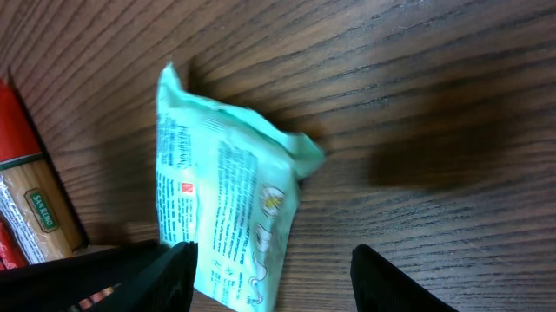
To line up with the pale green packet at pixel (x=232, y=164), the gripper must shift left.
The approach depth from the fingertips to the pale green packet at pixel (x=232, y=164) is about 0.03 meters.
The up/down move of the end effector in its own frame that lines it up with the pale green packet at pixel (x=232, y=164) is 0.02 meters up.
